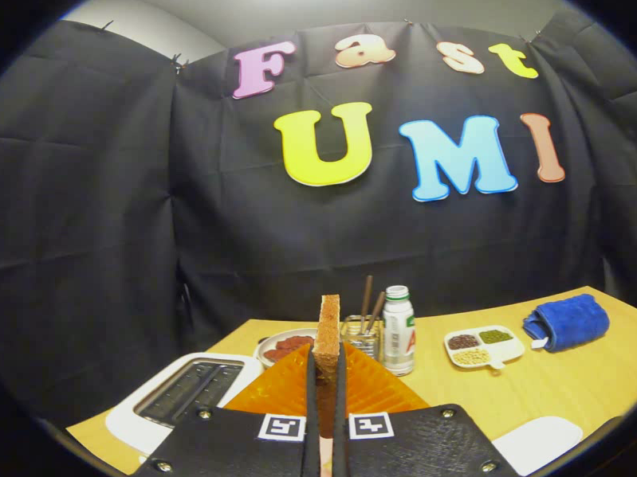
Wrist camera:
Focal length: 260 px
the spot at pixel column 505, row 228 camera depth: 0.647 meters
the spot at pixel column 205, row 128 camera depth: 0.841 meters
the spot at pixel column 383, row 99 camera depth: 0.709 meters
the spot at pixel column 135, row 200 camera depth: 0.733 meters
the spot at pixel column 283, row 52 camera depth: 0.779 meters
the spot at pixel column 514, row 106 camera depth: 0.580 meters
